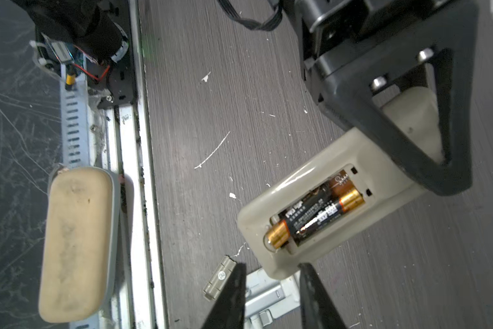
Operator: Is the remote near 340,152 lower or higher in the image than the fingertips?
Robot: higher
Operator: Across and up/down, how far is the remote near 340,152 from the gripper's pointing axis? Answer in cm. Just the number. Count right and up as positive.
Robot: (+3.8, +3.2)
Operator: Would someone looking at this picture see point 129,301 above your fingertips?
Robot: no
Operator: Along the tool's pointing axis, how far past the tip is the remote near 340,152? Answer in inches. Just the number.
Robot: 1.8
